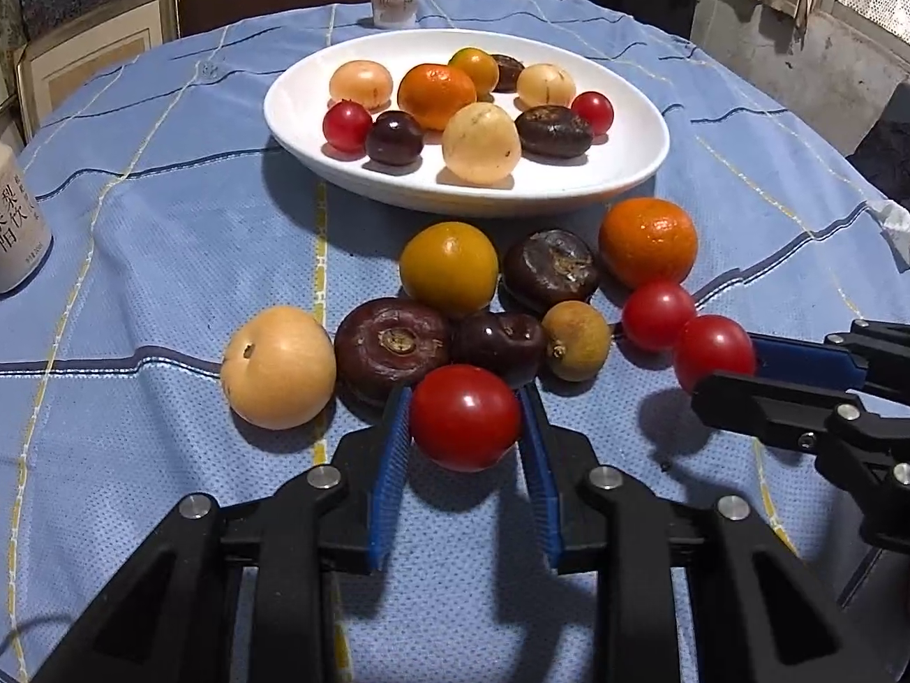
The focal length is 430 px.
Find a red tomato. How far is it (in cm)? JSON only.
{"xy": [466, 416], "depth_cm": 10.4}
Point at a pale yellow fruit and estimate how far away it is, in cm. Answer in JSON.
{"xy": [279, 367], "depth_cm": 12.0}
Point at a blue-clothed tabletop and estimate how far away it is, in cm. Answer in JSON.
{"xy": [121, 251], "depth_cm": 17.6}
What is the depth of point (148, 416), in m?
0.128
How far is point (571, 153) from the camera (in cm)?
23.7
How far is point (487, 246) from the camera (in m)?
0.161
